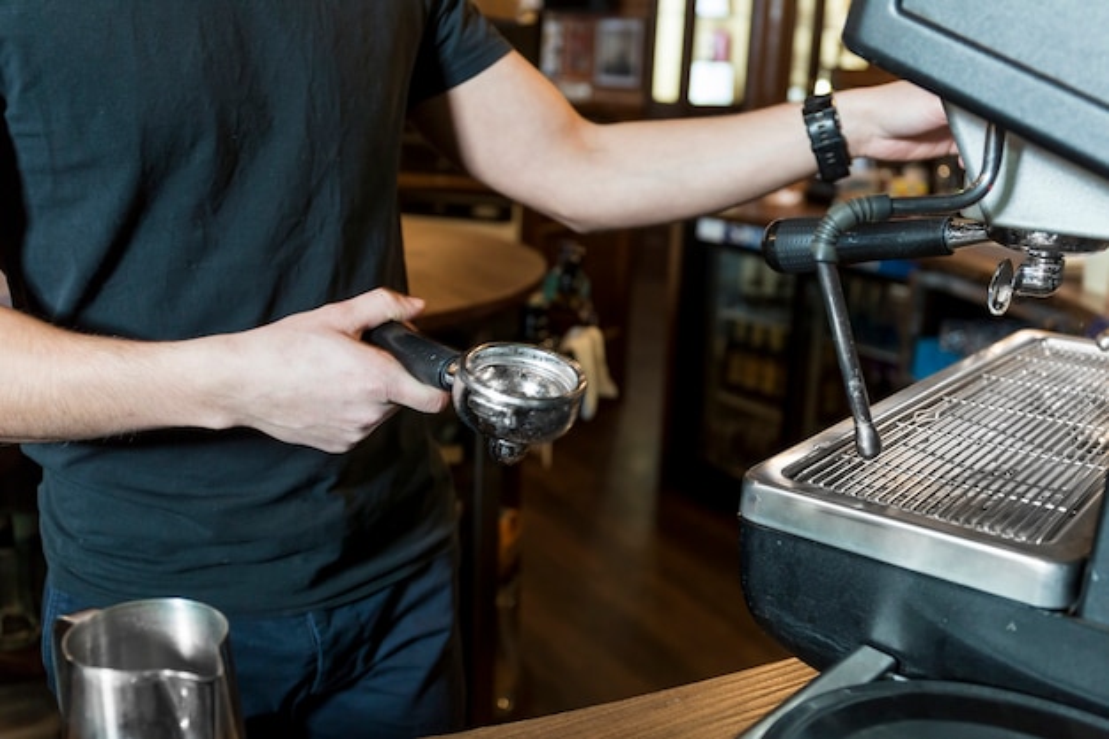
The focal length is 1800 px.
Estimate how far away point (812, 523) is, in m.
0.95
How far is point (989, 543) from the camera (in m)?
0.91
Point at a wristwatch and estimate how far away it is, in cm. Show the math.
Pixel: (826, 137)
Endpoints: (815, 96), (837, 178)
Size in the image = sqrt((837 - 815)^2 + (178 - 96)^2) = 85 px
Real size: about 5.9 cm
Depth = focal length * real size / size in the image = 1800 * 5.9 / 85 = 124.9 cm
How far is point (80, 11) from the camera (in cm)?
108.4
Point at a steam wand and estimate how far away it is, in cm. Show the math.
Pixel: (831, 277)
Endpoints: (856, 447), (991, 124)
Size in the image = sqrt((991 - 856)^2 + (447 - 124)^2) = 350 px
Real size: about 17.6 cm
Depth = focal length * real size / size in the image = 1800 * 17.6 / 350 = 90.5 cm
